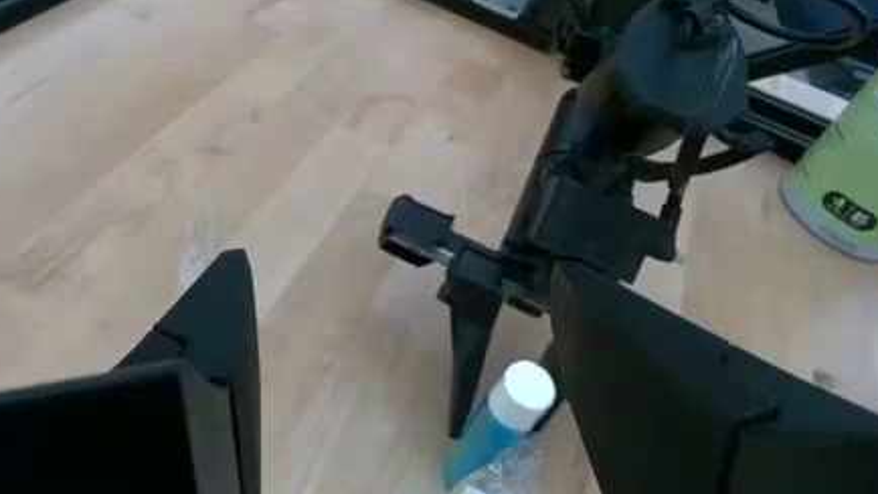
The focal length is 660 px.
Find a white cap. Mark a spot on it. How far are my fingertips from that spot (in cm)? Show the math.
Where the fingertips would meet: pixel (454, 285), depth ≈ 11.0 cm
White cap: pixel (520, 397), depth ≈ 27.5 cm
Forward = object depth − fingertip depth = 27.5 − 11.0 = 16.5 cm
Right of the fingertips ≈ 4.3 cm
Down from the fingertips ≈ 7.7 cm
Straight-line distance = √(forward² + right² + down²) = √(16.5² + 4.3² + 7.7²) = 18.7 cm
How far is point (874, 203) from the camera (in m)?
0.510
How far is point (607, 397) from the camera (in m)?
0.083
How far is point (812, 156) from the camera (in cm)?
55.3
